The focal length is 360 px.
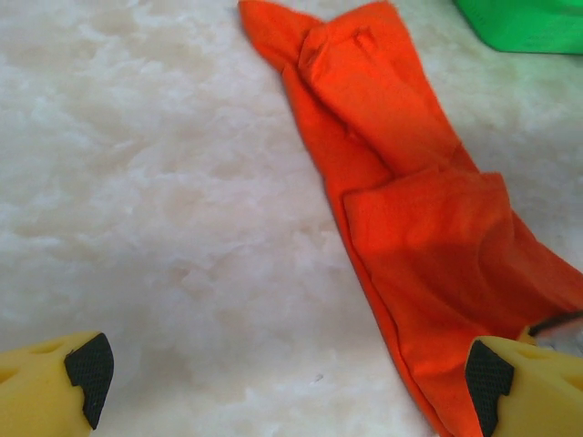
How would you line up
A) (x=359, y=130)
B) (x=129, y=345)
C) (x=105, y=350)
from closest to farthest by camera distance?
(x=105, y=350) → (x=129, y=345) → (x=359, y=130)

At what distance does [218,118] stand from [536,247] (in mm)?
300

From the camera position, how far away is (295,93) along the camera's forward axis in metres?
0.322

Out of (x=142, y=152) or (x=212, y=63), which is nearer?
(x=142, y=152)

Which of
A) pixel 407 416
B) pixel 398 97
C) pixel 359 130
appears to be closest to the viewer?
pixel 407 416

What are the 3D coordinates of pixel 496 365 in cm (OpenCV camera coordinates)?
(4.9, 3.3, 8.2)

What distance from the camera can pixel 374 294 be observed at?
0.256m

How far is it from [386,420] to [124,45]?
1.156 ft

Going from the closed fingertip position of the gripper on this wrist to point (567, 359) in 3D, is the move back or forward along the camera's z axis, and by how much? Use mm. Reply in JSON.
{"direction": "back", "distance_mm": 17}

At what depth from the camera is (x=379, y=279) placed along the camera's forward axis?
10.26 inches

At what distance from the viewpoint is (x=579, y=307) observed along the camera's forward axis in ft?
0.941

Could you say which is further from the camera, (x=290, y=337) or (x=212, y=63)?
(x=212, y=63)

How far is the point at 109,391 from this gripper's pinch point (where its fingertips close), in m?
0.148

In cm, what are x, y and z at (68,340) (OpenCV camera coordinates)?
(-5.2, 2.8, 8.5)

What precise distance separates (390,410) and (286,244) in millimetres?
127

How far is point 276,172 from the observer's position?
0.286 m

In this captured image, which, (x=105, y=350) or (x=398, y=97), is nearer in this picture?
(x=105, y=350)

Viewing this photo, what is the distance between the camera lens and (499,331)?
0.262m

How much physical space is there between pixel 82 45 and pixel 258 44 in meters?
0.153

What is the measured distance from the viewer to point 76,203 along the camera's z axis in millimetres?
233

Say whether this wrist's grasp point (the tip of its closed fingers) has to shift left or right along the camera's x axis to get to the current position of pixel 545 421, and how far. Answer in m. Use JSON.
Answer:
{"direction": "right", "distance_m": 0.049}

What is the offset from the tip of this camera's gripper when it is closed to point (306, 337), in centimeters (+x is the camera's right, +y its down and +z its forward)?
(1.3, 4.1, 13.9)

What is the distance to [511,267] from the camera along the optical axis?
0.279m

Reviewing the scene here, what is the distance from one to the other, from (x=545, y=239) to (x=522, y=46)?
288mm

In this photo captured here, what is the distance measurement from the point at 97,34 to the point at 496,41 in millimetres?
467

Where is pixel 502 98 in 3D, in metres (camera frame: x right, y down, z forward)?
(0.259, -0.147, 0.424)

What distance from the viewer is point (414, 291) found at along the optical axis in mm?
263
